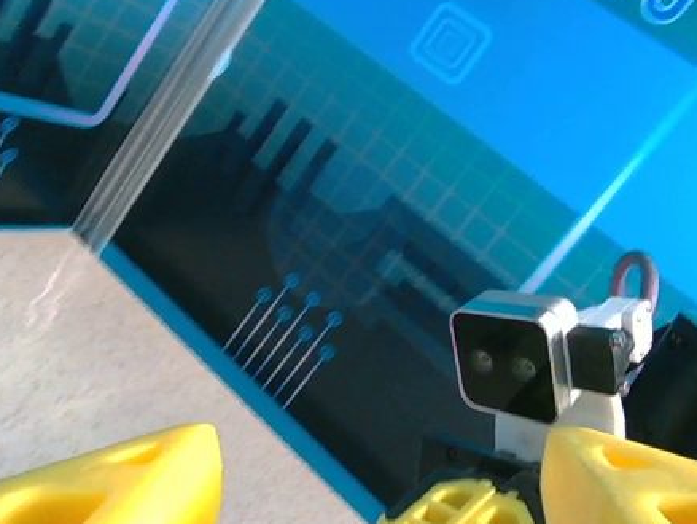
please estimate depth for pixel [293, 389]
0.794 m
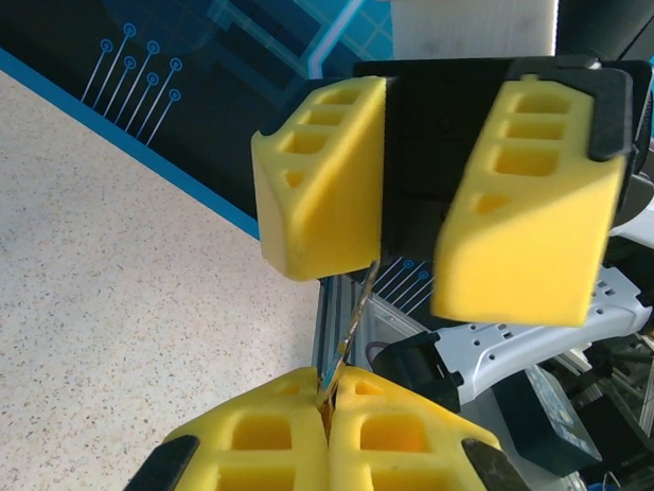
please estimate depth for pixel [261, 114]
0.610 m
